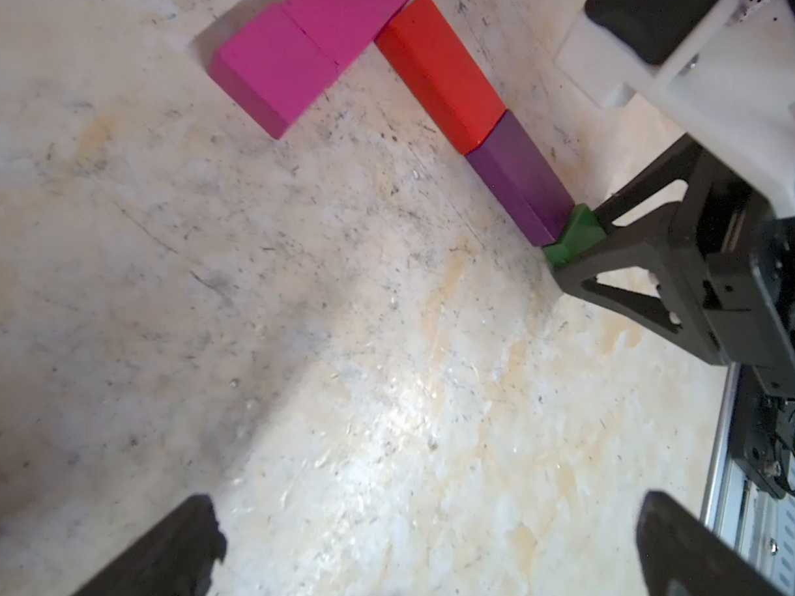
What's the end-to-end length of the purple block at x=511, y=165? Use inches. Roughly 2.3 inches at its longest.
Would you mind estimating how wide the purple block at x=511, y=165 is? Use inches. Somewhere near 1.2 inches.
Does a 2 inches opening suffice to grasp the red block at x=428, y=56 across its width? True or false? True.
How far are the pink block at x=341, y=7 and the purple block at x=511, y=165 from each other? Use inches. Roughly 3.7 inches.
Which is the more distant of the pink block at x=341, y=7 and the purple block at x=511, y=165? The purple block is further away.
